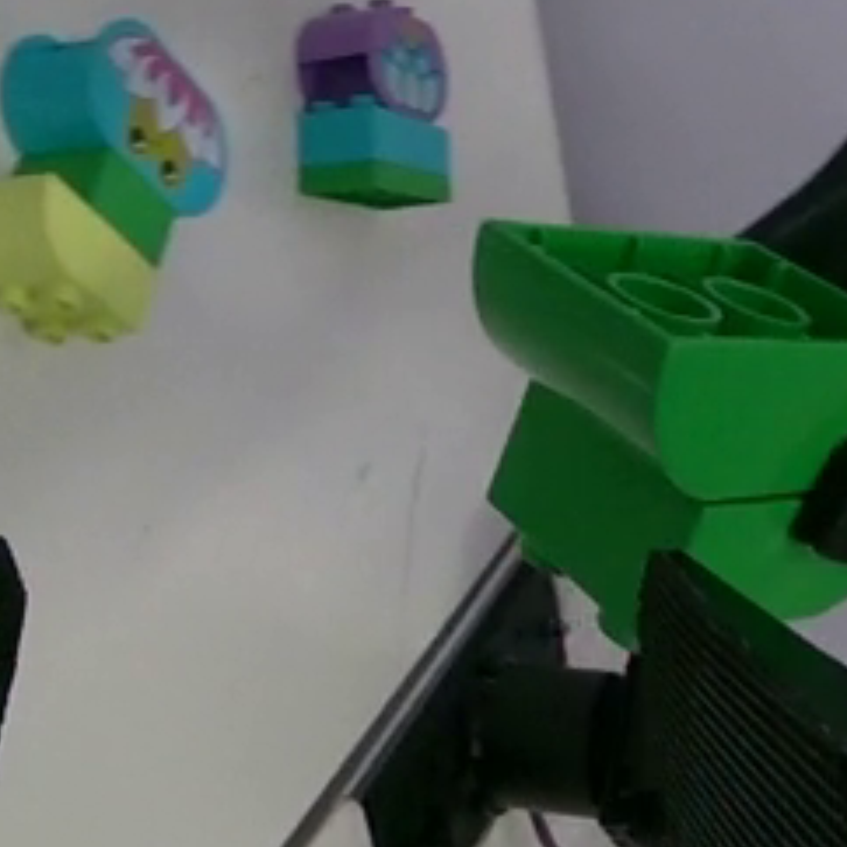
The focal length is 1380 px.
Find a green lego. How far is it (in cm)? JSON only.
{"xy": [726, 362], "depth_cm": 14.3}
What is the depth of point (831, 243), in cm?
19.9
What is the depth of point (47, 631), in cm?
37.4
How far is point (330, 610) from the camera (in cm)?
51.0
